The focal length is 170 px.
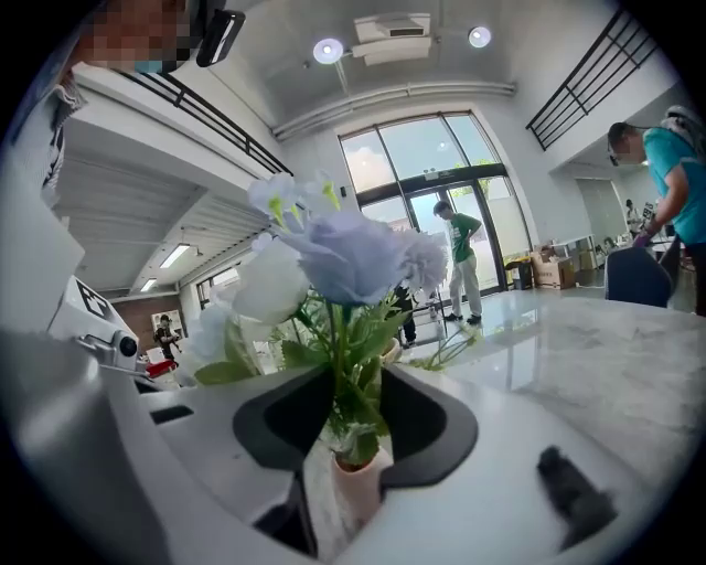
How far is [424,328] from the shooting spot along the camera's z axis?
235.4cm

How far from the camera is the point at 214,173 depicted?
49.74 inches

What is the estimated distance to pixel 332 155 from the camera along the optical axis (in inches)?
128.90

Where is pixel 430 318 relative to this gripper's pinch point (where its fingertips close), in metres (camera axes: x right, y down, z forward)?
(1.236, 0.543, 2.447)

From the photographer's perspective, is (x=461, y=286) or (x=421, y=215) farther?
(x=421, y=215)

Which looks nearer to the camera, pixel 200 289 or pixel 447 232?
pixel 447 232

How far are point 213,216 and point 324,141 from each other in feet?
9.810

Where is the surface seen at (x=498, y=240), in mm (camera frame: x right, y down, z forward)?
(3161, -927, 2979)

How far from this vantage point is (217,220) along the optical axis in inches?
96.71

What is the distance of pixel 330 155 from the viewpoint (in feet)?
10.762

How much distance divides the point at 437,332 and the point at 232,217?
3.935 metres

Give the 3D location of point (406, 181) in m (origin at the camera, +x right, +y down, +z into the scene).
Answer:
(1.108, -2.174, 3.219)

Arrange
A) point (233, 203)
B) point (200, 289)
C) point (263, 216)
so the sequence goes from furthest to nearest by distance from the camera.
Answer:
point (200, 289), point (263, 216), point (233, 203)

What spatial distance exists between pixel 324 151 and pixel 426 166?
236.5cm

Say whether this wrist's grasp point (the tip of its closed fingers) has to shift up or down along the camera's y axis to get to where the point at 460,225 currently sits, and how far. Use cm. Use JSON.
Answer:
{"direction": "up", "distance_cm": 83.1}

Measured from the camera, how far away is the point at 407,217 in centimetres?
331.2

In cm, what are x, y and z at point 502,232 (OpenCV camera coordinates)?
(332.3, -112.0, 296.8)

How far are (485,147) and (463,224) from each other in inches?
133.57

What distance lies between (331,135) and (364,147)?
2.832 feet

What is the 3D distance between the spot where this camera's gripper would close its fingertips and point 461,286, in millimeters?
2769

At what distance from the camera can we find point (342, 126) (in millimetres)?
3164

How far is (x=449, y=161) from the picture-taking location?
309.8 cm

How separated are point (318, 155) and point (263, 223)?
204.8 centimetres

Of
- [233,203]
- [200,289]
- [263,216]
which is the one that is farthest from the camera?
[200,289]

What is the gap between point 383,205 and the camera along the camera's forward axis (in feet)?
11.106

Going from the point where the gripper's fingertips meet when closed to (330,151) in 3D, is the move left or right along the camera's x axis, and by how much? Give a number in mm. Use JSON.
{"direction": "left", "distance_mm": 571}

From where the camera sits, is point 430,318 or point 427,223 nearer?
point 430,318
